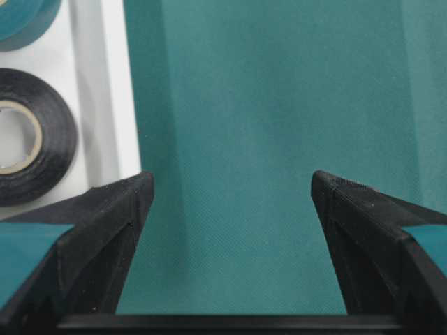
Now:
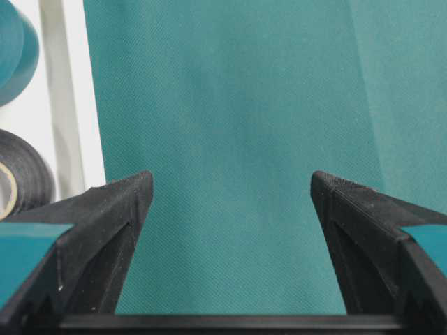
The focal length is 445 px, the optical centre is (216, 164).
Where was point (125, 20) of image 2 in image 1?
out of view
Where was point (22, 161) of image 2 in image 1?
[47, 106]
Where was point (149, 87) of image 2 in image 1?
[179, 34]
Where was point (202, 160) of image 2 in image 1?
[232, 114]
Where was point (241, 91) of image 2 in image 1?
[276, 42]
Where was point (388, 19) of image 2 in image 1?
out of view
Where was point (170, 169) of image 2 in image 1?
[199, 121]
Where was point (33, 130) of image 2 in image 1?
[56, 74]
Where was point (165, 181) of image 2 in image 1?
[193, 133]
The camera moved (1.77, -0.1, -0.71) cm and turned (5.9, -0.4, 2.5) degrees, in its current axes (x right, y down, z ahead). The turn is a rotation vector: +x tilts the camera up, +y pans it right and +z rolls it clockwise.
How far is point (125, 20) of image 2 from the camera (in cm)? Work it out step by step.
In image 1: out of view, so can't triangulate
Depth by eye: about 26.7 cm
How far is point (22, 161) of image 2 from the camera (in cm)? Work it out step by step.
In image 1: (47, 106)
Lens distortion: small
With the camera's turn undone = (47, 106) rotated by (-5.9, 0.4, -2.5) degrees = (50, 159)
Parallax in x = 50 - 22 = 28 px
Pixels from centre = 50 - 216 = -166 px
Depth = (focal length * move right - pixels from centre * move ahead) / parallax = (445 * 1.77 - (-166) * (-0.71)) / 28 = (787.65 - 117.86) / 28 = 669.79 / 28 = 23.9 cm
